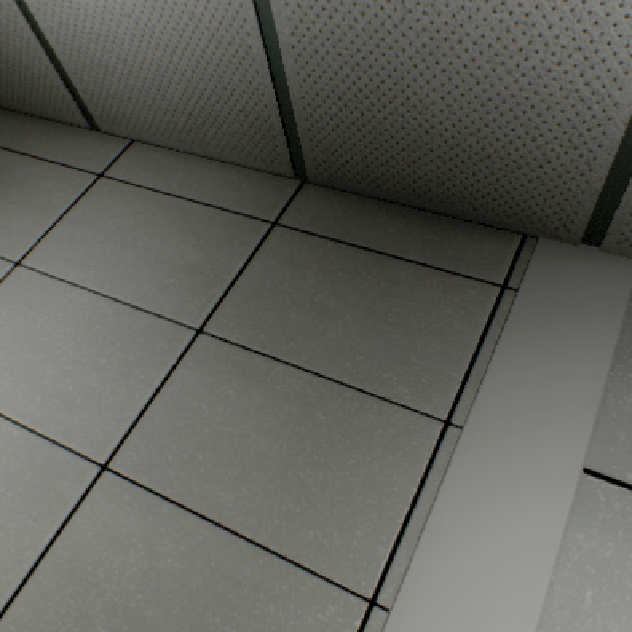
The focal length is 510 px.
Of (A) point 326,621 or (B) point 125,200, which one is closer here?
(A) point 326,621

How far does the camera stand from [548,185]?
1.46 metres

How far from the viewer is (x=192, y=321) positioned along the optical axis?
65.5 inches

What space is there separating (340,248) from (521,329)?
647 millimetres

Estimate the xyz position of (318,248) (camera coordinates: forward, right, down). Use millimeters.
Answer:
(1762, 13, -217)

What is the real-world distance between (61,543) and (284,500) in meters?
0.59

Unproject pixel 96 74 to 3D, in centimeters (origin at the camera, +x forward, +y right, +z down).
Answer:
(205, -80, -87)

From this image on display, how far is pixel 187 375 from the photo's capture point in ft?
5.06

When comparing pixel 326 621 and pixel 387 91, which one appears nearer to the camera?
pixel 326 621

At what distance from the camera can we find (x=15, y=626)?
119 centimetres

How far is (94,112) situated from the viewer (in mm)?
2238

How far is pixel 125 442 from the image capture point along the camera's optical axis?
1443 millimetres

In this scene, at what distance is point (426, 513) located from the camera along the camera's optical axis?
1.19 m

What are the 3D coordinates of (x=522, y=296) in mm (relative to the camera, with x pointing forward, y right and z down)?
(1487, 610, -52)

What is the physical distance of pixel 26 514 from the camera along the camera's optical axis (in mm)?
1364

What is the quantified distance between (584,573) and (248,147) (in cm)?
170

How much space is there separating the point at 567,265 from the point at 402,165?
592mm

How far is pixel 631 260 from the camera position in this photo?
1.50 metres

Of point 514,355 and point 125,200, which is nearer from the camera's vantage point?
point 514,355

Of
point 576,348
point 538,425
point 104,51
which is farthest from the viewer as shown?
point 104,51

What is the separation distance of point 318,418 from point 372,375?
0.20 metres

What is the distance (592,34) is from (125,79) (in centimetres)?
154

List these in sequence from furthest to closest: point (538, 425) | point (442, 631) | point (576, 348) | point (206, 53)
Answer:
1. point (206, 53)
2. point (576, 348)
3. point (538, 425)
4. point (442, 631)
